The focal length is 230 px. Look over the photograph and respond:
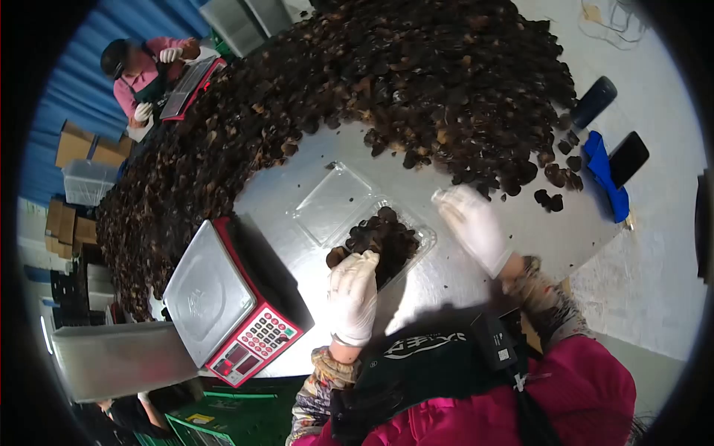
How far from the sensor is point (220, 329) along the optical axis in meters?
0.36

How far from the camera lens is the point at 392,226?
407 mm

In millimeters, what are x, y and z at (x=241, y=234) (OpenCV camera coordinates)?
(-298, 21, 501)

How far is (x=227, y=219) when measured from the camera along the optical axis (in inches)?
18.89

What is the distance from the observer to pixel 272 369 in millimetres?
435

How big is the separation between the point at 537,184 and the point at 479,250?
0.25 m

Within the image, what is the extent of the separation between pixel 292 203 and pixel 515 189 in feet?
1.54

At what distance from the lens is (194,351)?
0.37 meters

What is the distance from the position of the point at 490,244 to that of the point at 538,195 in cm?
22.6

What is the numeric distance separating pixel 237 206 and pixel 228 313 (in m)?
0.28

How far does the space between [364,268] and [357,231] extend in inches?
4.92

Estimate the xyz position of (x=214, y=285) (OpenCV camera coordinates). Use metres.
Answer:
(-0.298, 0.118, 0.374)

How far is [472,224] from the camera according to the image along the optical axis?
28.8cm

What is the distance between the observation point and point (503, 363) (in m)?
0.17

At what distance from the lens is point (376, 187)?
17.50 inches

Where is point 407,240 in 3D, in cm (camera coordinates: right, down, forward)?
(7.4, 2.5, 38.5)

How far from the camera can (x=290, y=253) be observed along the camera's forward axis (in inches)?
18.24
